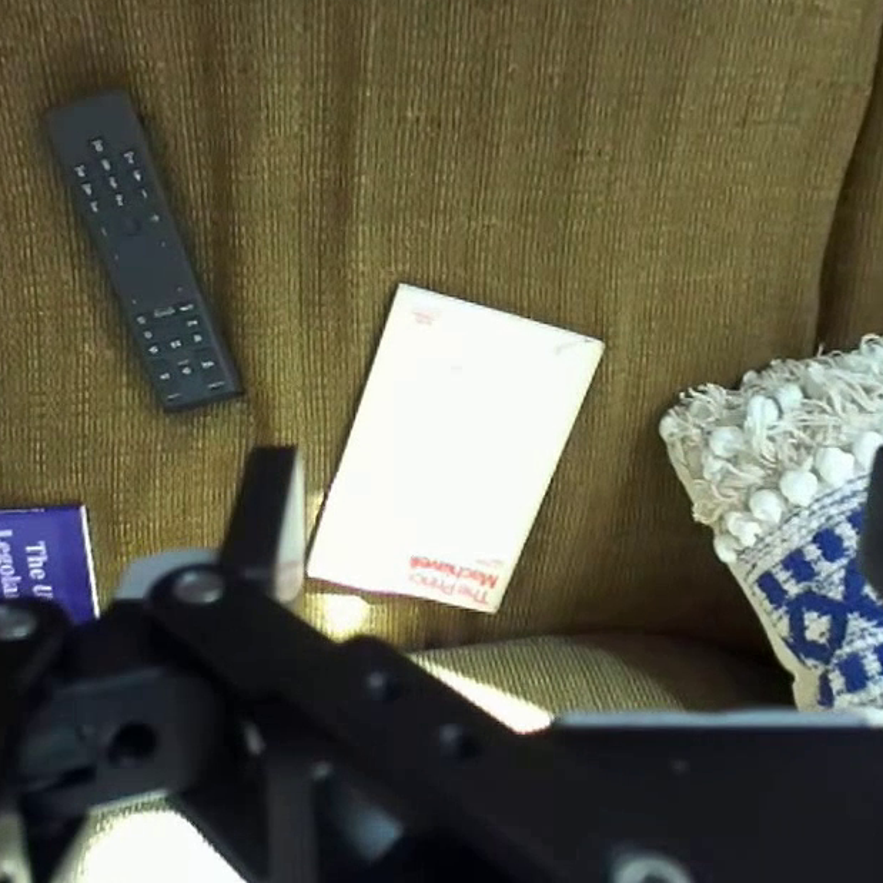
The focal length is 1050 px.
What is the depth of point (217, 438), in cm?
60.2
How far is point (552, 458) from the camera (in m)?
0.625
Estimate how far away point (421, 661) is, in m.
0.663
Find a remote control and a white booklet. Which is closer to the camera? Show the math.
Remote control: pixel (94, 131), depth ≈ 51.9 cm
White booklet: pixel (481, 374), depth ≈ 60.1 cm
Depths: 51.9 < 60.1
Closer to the camera: remote control
